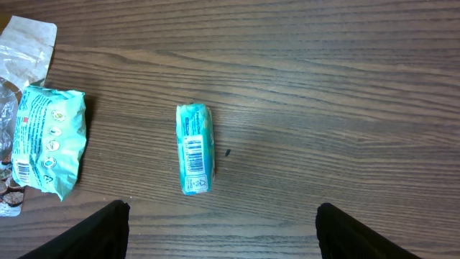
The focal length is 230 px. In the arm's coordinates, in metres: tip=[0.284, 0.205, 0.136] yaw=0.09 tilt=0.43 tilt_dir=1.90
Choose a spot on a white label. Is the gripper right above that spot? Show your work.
White label: pixel (192, 140)
Where the gripper would land: (244, 160)
Error right in the image ~ -0.040 m
Error up in the image ~ 0.024 m
Image right, in the arm's axes = (cos(yaw), sin(yaw)) = (cos(0.09), sin(0.09)) = (0.996, 0.090)
Image up, in the arm's axes = (-sin(yaw), cos(yaw)) = (-0.090, 0.996)
Move = error right * image right + error up * image up = -0.040 * (0.996, 0.090) + 0.024 * (-0.090, 0.996) = (-0.042, 0.020) m
Target = tip + move = (0.284, 0.205) + (-0.042, 0.020) = (0.242, 0.225) m
Length of the move = sqrt((-0.042)**2 + 0.020**2) = 0.047 m
Lined up (within 0.02 m)? 0.047 >= 0.02, so no
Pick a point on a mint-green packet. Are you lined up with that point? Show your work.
Mint-green packet: pixel (194, 117)
Where the gripper would land: (244, 160)
Error right in the image ~ -0.038 m
Error up in the image ~ 0.043 m
Image right, in the arm's axes = (cos(yaw), sin(yaw)) = (cos(0.09), sin(0.09)) = (0.996, 0.090)
Image up, in the arm's axes = (-sin(yaw), cos(yaw)) = (-0.090, 0.996)
Move = error right * image right + error up * image up = -0.038 * (0.996, 0.090) + 0.043 * (-0.090, 0.996) = (-0.042, 0.039) m
Target = tip + move = (0.284, 0.205) + (-0.042, 0.039) = (0.242, 0.244) m
Length of the move = sqrt((-0.042)**2 + 0.039**2) = 0.057 m
Lined up (within 0.02 m)? 0.057 >= 0.02, so no
